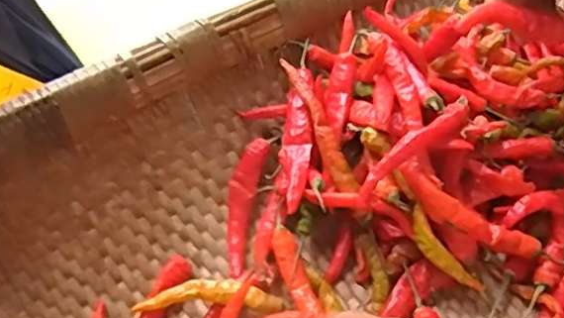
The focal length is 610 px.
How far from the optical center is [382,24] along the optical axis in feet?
1.366

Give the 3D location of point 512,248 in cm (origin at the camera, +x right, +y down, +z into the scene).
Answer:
(14.8, 5.7, 39.0)

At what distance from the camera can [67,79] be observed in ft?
1.349

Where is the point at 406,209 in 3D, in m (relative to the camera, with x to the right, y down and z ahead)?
(0.083, 0.034, 0.410)

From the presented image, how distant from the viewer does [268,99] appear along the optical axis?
48.0 cm

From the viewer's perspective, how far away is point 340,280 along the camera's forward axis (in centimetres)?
43.6

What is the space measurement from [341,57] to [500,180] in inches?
5.54

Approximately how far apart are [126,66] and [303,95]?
123 millimetres

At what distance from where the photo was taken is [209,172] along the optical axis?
0.466 metres

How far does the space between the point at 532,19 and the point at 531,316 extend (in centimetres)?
19.4

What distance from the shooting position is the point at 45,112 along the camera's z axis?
40.2 centimetres

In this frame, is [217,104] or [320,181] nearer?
[320,181]

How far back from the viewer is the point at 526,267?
408 mm

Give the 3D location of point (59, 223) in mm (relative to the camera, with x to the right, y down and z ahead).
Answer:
(-151, 44, 423)

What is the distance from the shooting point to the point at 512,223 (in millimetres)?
396

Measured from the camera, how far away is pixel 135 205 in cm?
44.5

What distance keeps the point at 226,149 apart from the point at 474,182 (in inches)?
7.26

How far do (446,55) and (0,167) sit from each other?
12.38 inches

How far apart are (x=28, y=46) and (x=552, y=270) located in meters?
0.601
